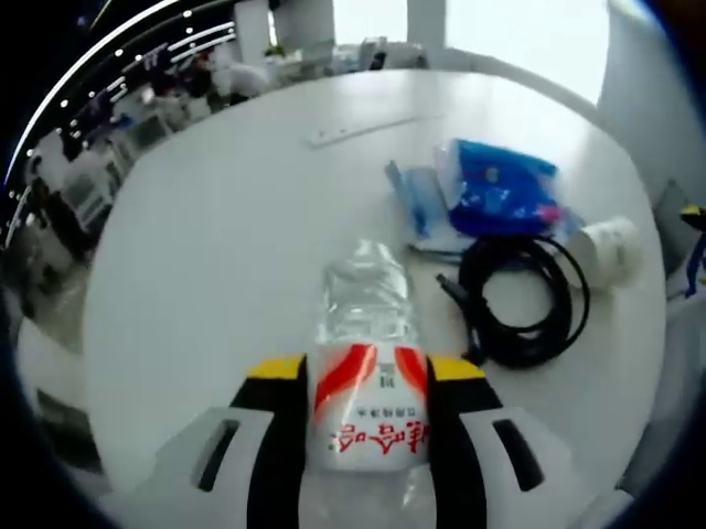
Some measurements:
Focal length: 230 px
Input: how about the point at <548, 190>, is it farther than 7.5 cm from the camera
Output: Yes
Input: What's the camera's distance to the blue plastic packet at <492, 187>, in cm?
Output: 18.9 cm.
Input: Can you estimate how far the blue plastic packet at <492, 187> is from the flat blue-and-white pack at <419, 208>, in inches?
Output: Best guess: 3.1 in.
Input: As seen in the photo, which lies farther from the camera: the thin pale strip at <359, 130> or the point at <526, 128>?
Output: The point at <526, 128> is further.
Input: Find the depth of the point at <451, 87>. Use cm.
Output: Somewhere near 59.1 cm.
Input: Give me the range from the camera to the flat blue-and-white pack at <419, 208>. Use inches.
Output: The camera is 7.5 in from the flat blue-and-white pack at <419, 208>.
